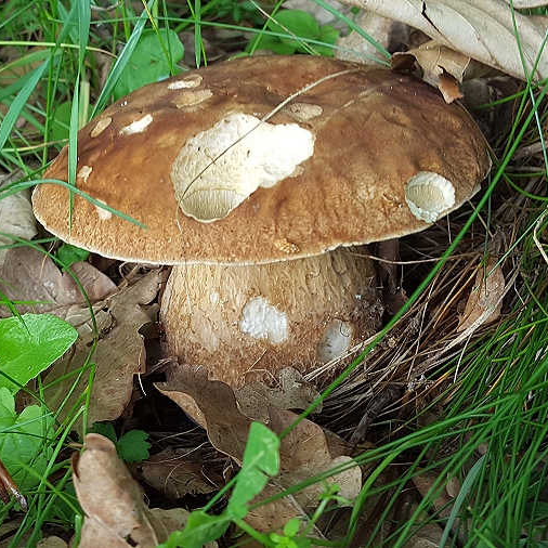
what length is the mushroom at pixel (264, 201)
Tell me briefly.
Around 122 mm long.
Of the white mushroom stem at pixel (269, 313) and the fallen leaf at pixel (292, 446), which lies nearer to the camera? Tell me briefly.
That would be the fallen leaf.
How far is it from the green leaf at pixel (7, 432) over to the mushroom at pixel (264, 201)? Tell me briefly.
roughly 90 mm
